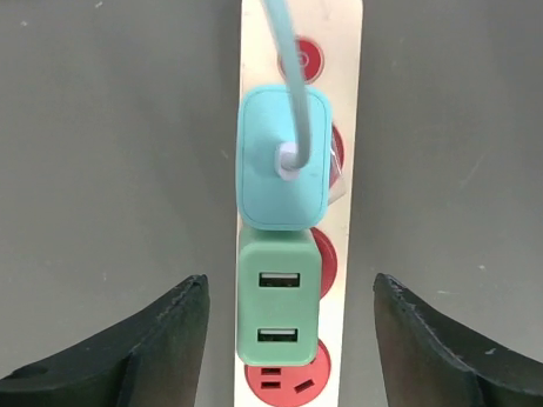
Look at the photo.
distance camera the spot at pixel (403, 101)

208 millimeters

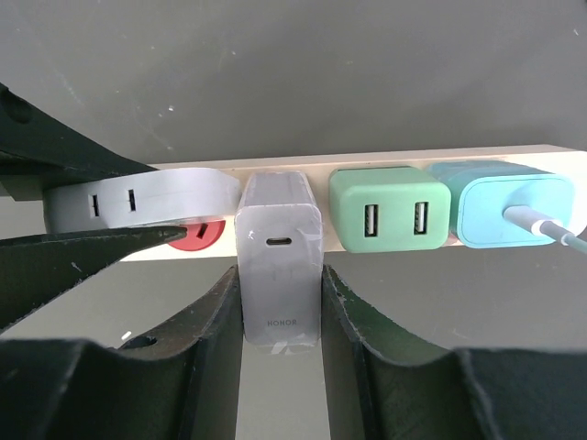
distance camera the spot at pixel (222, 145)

199 millimeters

